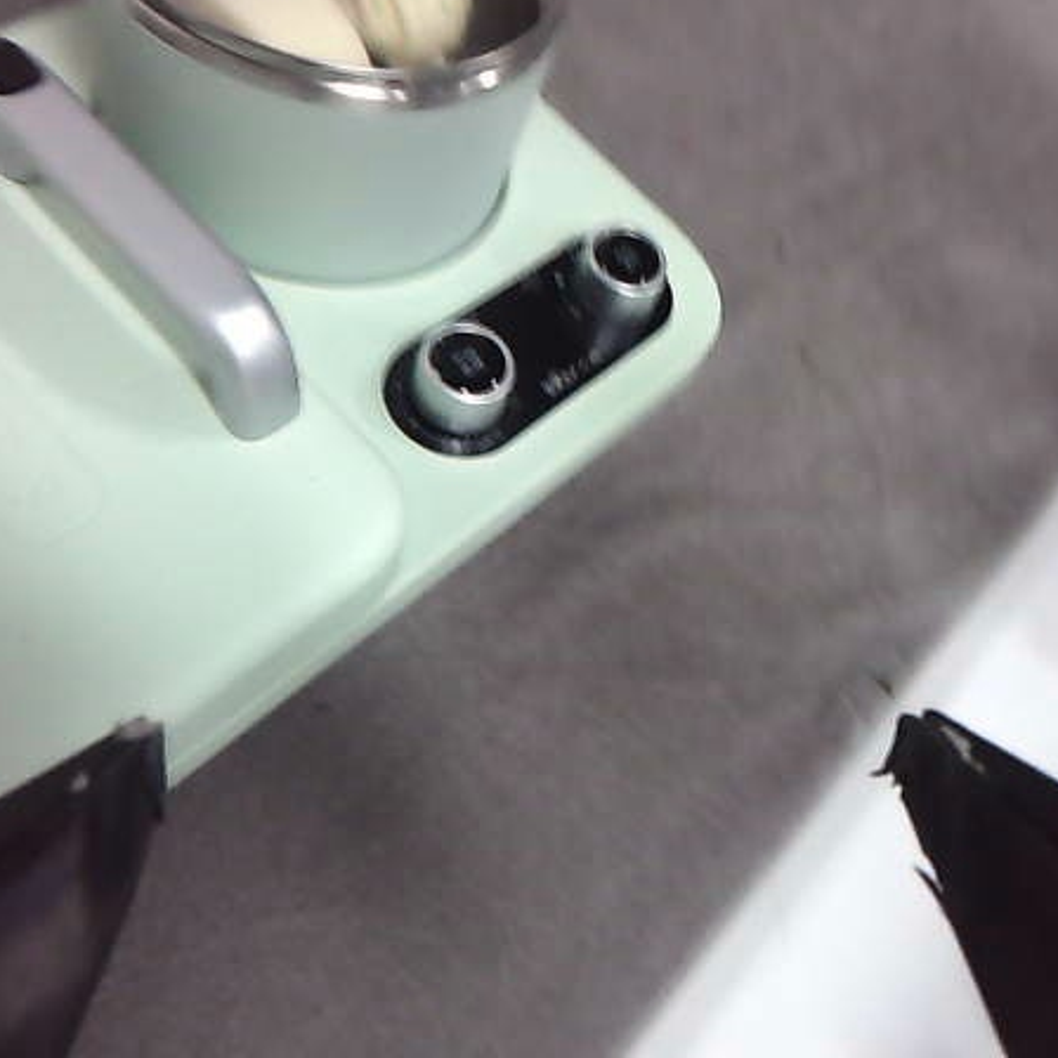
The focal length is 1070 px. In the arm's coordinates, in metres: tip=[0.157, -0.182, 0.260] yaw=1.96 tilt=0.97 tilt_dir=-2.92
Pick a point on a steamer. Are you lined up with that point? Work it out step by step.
Steamer: pixel (331, 161)
Spot straight below the gripper: (358, 1038)
Error right in the image ≈ -0.037 m
Error up in the image ≈ 0.223 m
Image right, in the arm's axes = (cos(yaw), sin(yaw)) = (cos(1.96), sin(1.96)) = (-0.379, 0.925)
Image up, in the arm's axes = (-sin(yaw), cos(yaw)) = (-0.925, -0.379)
Move = error right · image right + error up · image up = -0.037 · (-0.379, 0.925) + 0.223 · (-0.925, -0.379) = (-0.192, -0.119) m
New position = tip + move = (0.157, -0.182) + (-0.192, -0.119) = (-0.035, -0.301) m
Length of the move = √((-0.192)² + (-0.119)²) = 0.226 m
Lined up (within 0.02 m)? 0.226 ≥ 0.02, so no
